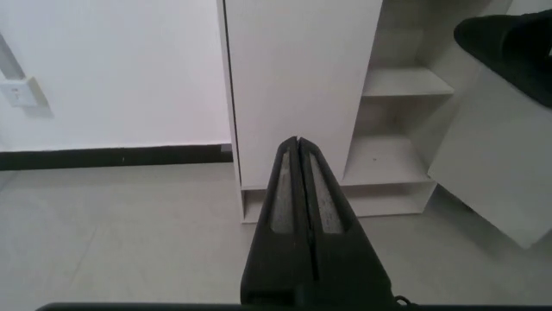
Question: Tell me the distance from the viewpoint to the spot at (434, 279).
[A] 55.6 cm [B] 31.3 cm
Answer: [A] 55.6 cm

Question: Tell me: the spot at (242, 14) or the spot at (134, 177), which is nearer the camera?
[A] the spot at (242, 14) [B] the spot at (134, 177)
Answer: [A] the spot at (242, 14)

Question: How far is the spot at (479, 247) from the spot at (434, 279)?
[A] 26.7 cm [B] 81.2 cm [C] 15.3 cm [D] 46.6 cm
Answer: [C] 15.3 cm

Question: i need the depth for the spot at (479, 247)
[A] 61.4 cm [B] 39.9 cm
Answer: [A] 61.4 cm

